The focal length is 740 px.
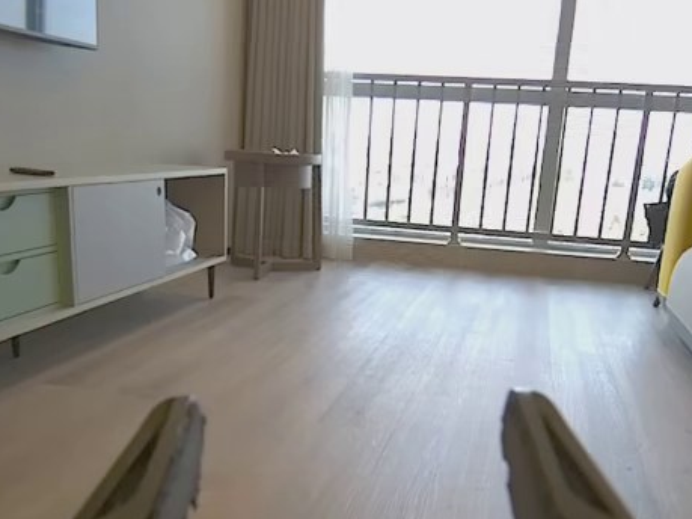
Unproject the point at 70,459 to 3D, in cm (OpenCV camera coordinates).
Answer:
(-53.8, 39.3, 144.4)

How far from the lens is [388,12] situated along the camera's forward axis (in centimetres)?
378.0

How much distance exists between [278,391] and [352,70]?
2252 mm

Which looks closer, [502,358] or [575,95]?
[502,358]

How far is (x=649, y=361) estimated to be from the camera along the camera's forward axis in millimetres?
2275

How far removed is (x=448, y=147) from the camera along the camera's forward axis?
3807 mm

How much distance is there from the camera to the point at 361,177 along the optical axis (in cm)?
388.6

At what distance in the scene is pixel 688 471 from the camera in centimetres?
151.7

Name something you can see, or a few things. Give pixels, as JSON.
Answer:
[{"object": "balcony window", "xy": [558, 39]}]

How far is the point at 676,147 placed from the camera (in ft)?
11.80

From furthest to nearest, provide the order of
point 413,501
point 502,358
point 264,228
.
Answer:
1. point 264,228
2. point 502,358
3. point 413,501

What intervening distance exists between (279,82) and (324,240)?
79.0cm

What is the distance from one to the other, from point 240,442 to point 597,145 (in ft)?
8.98

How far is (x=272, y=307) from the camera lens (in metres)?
2.74

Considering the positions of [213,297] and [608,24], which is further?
[608,24]

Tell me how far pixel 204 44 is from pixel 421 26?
1.12 metres

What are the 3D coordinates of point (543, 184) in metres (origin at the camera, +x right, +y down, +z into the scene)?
(0.984, -0.362, 3.743)

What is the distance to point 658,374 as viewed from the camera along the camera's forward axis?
212.5 centimetres
